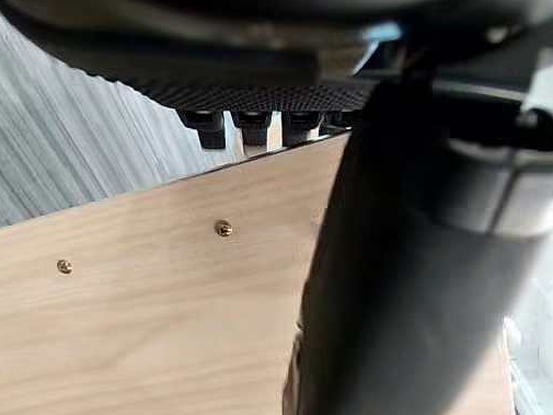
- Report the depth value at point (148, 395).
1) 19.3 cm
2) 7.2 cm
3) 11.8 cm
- 1)
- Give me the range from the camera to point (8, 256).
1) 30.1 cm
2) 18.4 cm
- 2)
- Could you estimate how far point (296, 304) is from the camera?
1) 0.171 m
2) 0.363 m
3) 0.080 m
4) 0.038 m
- 1)
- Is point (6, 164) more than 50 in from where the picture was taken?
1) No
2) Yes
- 1)
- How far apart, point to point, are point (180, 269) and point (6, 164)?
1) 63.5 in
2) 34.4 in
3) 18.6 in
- 2)
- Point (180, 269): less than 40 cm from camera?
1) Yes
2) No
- 1)
